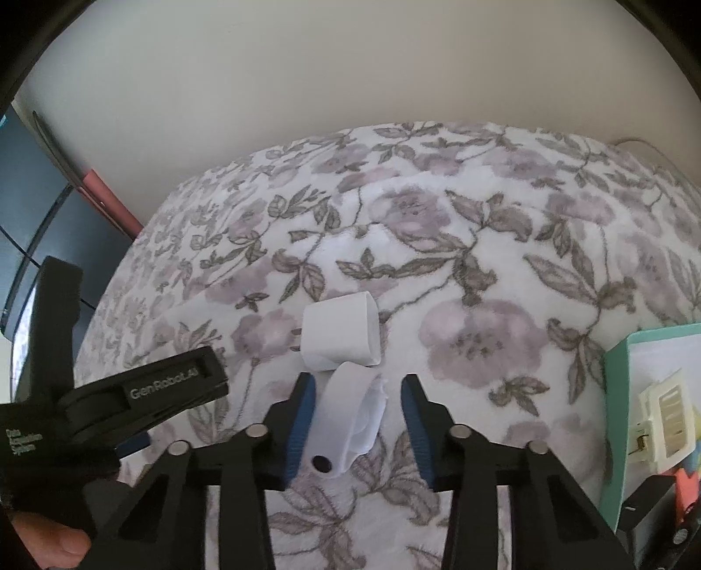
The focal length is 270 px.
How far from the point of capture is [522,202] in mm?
178

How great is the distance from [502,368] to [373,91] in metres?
0.384

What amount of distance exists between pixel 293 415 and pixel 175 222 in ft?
1.685

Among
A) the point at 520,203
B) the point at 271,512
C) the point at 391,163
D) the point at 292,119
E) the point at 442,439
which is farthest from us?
the point at 292,119

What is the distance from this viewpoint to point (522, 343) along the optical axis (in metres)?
0.135

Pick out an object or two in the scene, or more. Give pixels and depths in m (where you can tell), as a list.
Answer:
- teal-rimmed box (613, 395)
- white oval adapter (350, 417): 0.110 m
- white charger block (339, 336): 0.150 m
- floral fleece blanket (459, 281): 0.168 m

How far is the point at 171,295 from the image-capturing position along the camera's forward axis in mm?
294

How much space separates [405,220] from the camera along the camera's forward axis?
0.207m

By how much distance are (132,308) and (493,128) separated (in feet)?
1.925

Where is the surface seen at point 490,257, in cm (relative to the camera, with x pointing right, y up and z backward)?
(9.3, 3.6, -16.8)

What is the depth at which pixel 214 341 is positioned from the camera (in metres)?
0.219

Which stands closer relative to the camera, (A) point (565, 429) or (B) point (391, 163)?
(A) point (565, 429)

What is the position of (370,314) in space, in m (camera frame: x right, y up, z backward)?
(0.009, -0.003, -0.159)

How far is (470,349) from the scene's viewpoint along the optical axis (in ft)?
0.478

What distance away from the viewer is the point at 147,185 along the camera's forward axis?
0.727 meters

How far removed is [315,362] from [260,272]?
11.0cm

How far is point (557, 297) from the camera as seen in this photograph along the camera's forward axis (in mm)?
137

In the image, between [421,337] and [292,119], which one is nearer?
[421,337]
